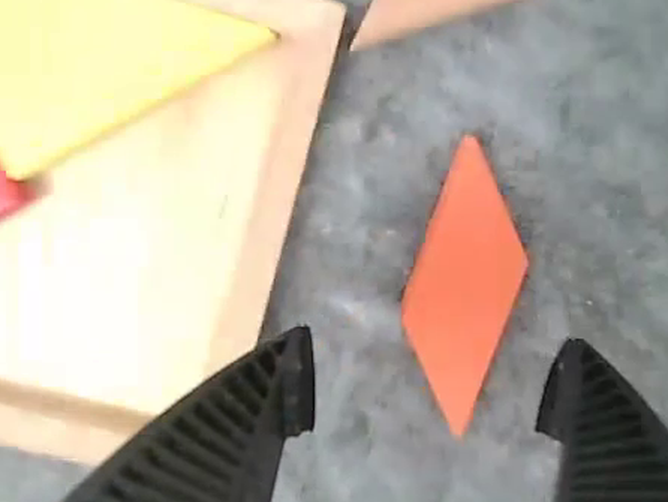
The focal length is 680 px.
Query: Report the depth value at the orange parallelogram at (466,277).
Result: 168 millimetres
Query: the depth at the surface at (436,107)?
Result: 169 millimetres
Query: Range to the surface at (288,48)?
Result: 158 millimetres
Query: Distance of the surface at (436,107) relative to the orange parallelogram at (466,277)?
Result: 43 millimetres
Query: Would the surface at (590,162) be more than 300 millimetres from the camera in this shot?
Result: Nope
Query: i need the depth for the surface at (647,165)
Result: 172 millimetres
